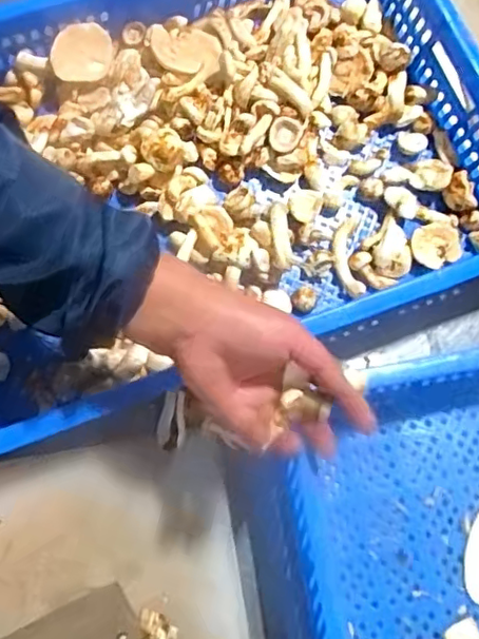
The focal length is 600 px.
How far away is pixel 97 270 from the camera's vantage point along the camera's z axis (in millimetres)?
376

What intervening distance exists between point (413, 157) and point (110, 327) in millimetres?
436

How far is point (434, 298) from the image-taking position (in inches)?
26.38

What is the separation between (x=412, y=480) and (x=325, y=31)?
1.579 ft

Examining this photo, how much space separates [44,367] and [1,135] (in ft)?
0.949

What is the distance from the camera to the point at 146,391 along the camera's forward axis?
51.4 cm

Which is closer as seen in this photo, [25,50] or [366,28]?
[25,50]

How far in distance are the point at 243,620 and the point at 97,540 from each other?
142 millimetres

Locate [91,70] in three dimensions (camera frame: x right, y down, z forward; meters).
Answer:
(-0.161, -0.272, 0.598)

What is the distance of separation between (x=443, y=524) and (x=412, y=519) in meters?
0.028

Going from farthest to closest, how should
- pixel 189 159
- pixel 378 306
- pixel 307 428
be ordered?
pixel 189 159 > pixel 378 306 > pixel 307 428

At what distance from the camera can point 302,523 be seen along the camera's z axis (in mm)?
610

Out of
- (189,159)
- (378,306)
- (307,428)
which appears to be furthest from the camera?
(189,159)

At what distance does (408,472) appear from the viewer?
625mm

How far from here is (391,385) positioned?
64.3 centimetres

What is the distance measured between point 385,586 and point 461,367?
0.214 m

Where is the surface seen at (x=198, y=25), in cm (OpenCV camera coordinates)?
(-4.6, -33.8, 63.1)

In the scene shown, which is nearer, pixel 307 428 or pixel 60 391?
pixel 307 428

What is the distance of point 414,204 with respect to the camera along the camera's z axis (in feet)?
2.146

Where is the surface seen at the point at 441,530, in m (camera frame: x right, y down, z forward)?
(0.179, 0.181, 0.617)

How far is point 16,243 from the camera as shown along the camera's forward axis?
363 millimetres

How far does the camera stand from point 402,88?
0.669 meters

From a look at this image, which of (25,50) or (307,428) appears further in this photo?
(25,50)
